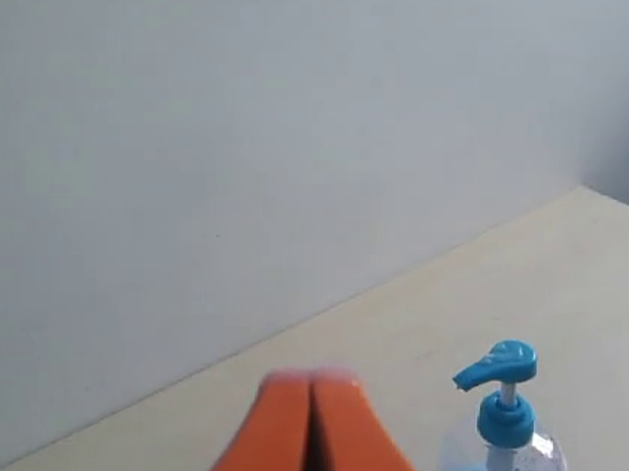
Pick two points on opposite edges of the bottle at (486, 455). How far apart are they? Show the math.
True size ≈ 8.1 cm
Edge pixels: (442, 448), (565, 468)
Apparent size = √((565 - 442)² + (468 - 448)²) = 125 px
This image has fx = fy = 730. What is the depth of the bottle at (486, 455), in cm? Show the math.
Distance = focal length × true size / apparent size = 730 × 8.1 / 125 = 47.3 cm
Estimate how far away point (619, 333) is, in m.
0.843
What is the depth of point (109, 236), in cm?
67.4
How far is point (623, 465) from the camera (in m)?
0.685
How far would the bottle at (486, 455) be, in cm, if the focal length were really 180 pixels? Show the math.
Distance = focal length × true size / apparent size = 180 × 8.1 / 125 = 11.7 cm
